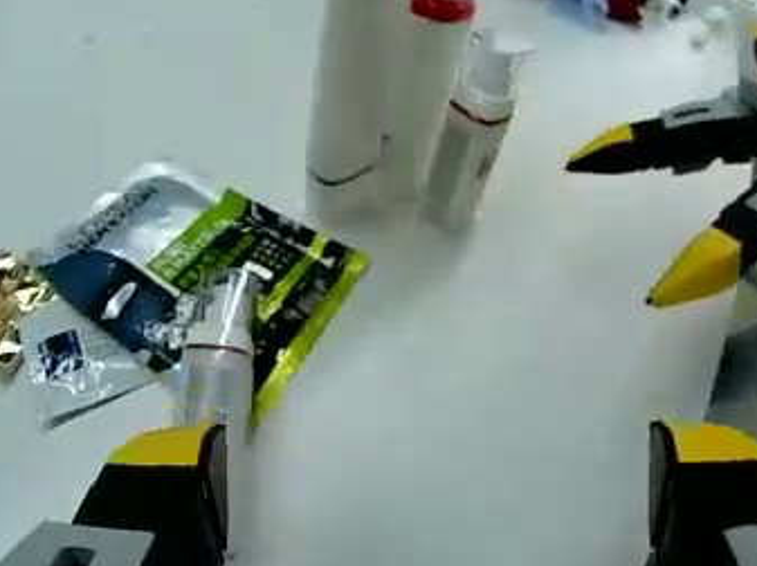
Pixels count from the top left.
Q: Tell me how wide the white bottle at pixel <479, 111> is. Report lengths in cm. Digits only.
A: 3.1
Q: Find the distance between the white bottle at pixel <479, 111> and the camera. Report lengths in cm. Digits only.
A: 23.2
